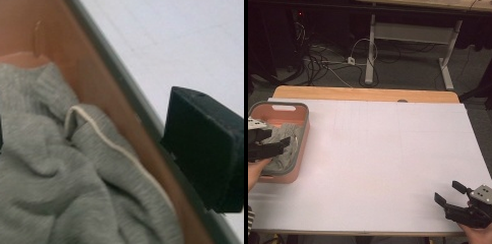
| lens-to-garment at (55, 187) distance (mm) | 147 |
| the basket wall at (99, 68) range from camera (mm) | 180 |
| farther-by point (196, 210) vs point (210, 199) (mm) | 43 |
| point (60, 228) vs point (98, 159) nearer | point (60, 228) |
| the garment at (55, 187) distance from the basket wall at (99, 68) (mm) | 82 |
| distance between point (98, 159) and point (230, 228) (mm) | 79 |
